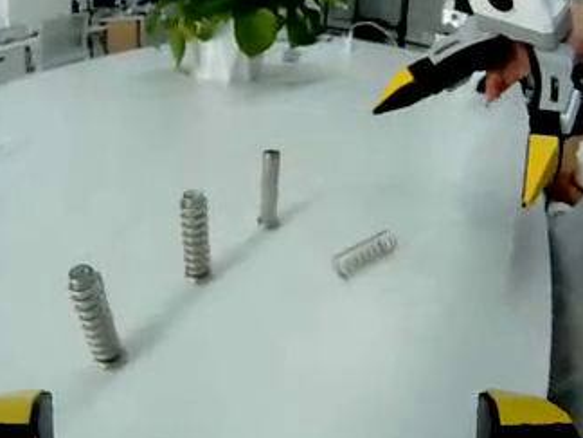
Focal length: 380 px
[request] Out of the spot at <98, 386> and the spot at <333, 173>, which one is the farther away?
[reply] The spot at <333, 173>.
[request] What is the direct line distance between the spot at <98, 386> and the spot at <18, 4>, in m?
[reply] 5.387 m.
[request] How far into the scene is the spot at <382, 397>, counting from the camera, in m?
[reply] 0.170 m.
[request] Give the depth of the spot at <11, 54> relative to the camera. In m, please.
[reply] 2.147 m.
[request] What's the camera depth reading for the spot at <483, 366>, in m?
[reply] 0.187 m.
